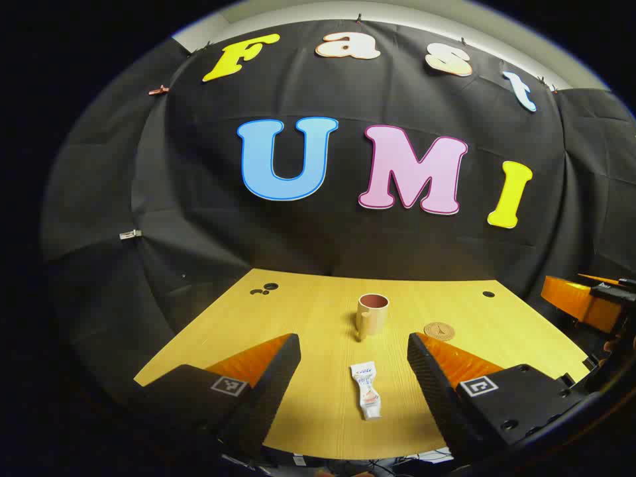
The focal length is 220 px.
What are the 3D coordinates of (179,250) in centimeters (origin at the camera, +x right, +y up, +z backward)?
(-56.4, -4.6, -72.7)

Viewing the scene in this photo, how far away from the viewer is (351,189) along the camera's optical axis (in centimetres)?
67.0

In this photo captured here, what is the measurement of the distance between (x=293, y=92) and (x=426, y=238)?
0.76 m

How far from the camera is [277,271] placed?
854 millimetres

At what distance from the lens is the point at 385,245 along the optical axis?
2.404ft

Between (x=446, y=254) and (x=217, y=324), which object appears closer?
(x=217, y=324)

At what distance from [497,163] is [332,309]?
2.689 feet

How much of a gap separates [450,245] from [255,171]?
0.77 meters

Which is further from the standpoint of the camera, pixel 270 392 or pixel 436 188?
pixel 436 188

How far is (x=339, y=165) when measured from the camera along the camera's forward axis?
2.108 feet

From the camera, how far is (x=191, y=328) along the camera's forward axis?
46.5 centimetres

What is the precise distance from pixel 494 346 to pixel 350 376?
1.342 feet

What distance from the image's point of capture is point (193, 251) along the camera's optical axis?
0.76 meters

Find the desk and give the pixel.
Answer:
(329, 411)

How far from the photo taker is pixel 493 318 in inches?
18.34

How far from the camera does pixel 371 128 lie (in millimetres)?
573

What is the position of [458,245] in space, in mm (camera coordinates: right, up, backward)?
(530, -27, -677)
